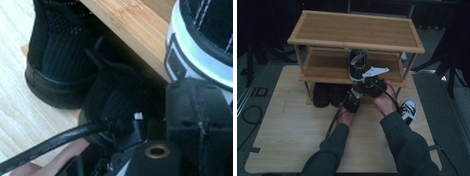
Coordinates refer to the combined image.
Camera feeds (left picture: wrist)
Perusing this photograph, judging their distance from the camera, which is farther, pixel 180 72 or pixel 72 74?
pixel 72 74

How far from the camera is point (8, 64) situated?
1.245 ft

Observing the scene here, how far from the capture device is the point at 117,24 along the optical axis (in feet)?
0.487

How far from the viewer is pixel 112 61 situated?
0.696ft

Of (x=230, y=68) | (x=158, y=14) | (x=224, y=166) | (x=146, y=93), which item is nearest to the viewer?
(x=224, y=166)

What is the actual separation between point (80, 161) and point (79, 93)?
12.5cm

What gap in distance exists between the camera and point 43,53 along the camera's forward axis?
0.287 meters

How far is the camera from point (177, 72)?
0.357 feet

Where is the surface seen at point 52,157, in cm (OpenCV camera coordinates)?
(-6.2, 6.9, 30.9)

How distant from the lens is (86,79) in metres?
0.304

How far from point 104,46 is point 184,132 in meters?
0.149

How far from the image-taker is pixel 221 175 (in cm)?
7.8

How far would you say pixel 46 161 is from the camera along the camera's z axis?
0.307 m

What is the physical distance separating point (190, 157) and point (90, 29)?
0.668 ft

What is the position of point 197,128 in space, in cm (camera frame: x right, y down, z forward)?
(2.2, 1.1, 7.8)

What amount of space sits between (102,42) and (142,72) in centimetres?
3.7

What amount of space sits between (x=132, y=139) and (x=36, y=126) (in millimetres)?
185

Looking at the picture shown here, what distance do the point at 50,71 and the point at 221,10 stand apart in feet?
0.713

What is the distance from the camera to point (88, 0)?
0.161 meters

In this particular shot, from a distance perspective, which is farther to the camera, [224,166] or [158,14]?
[158,14]

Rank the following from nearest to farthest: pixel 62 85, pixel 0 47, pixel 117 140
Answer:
pixel 117 140 < pixel 62 85 < pixel 0 47

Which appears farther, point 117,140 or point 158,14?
point 117,140

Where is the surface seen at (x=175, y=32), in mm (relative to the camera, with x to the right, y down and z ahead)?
(24, -22, 120)
